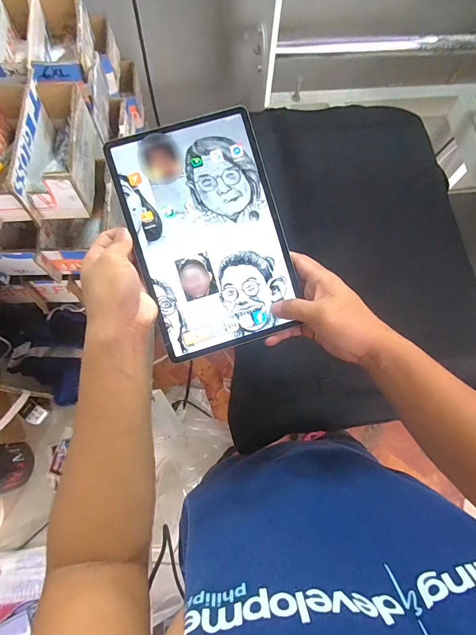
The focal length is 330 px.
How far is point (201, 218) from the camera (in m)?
0.36
